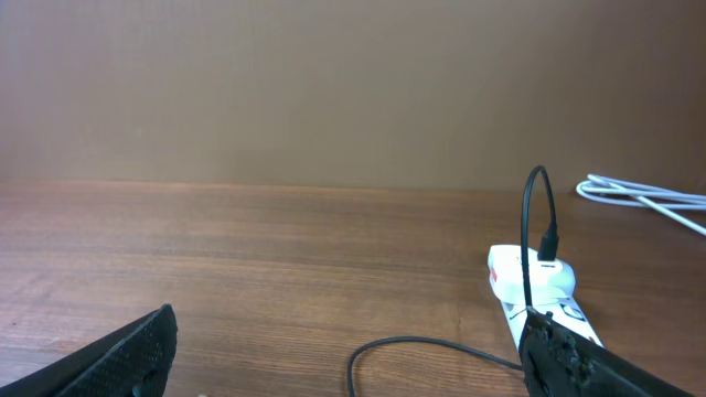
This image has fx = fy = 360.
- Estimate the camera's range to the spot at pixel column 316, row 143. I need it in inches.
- 24.4 inches
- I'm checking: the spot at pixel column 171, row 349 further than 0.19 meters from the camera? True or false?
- false
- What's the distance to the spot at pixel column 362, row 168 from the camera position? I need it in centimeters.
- 62.9 centimeters
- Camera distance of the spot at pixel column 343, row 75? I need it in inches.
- 22.2 inches
